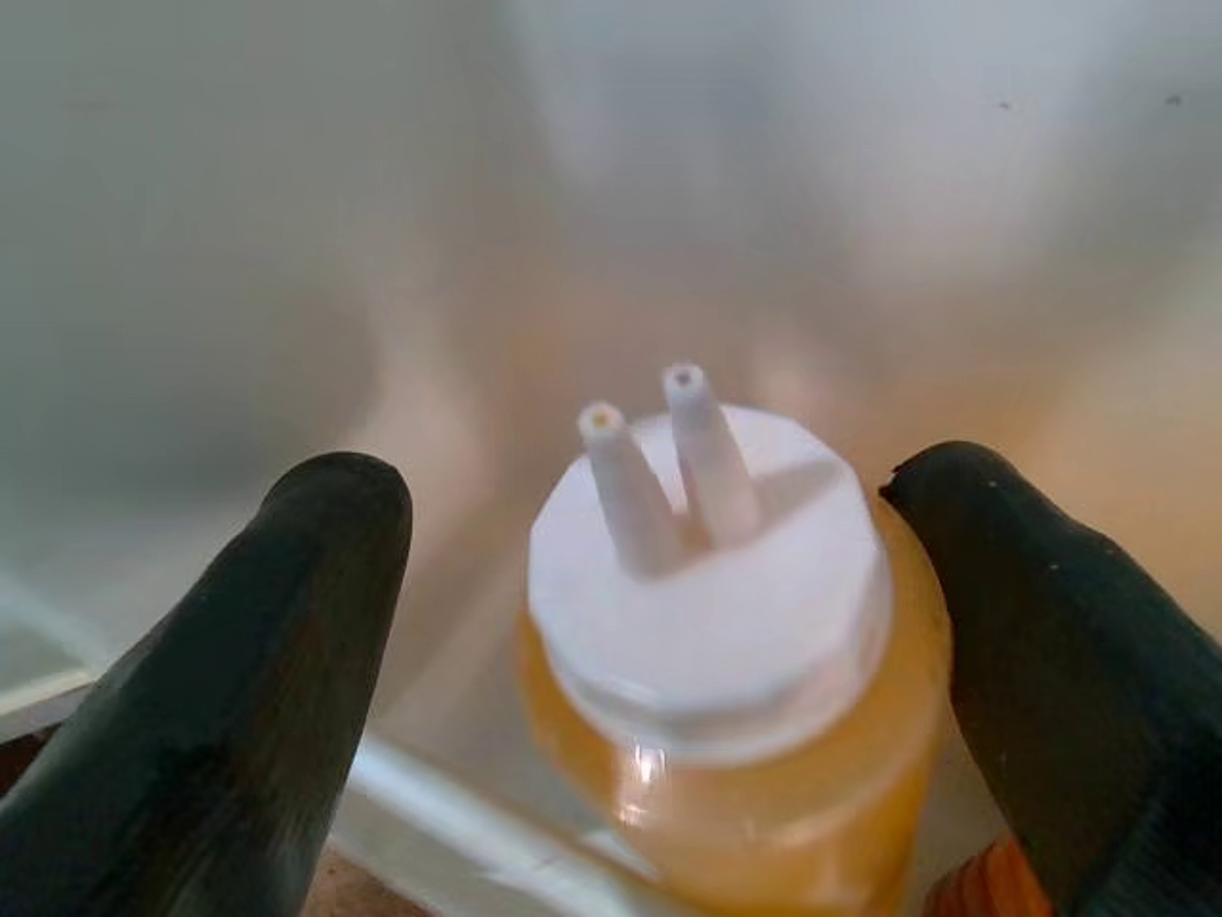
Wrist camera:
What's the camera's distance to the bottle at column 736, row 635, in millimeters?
Close to 65mm.
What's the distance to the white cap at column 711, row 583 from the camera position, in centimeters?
Roughly 6.8cm.
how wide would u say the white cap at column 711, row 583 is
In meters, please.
0.036m
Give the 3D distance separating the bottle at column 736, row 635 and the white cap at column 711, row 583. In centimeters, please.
Around 0.5cm, point to point.
